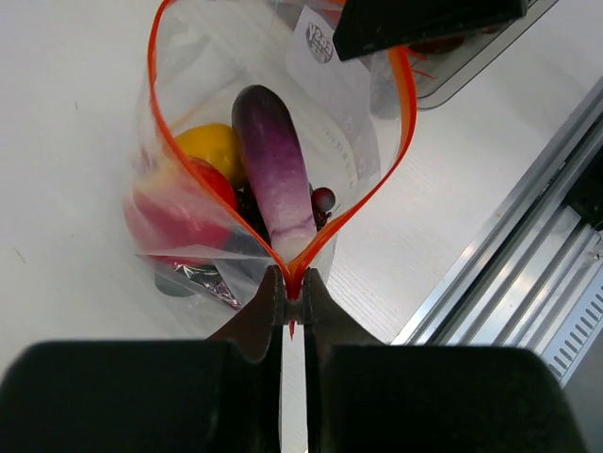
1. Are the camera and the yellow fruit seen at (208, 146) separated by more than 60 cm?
No.
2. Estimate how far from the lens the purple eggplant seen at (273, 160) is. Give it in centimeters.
24.7
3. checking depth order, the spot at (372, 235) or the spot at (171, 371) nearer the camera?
spot at (171, 371)
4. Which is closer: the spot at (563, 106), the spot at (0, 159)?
spot at (0, 159)
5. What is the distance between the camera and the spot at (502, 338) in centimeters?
38.4
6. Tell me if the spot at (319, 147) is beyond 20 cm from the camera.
Yes.
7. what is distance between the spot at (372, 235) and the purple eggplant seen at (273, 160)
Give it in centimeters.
17.1
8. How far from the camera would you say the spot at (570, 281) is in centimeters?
40.5
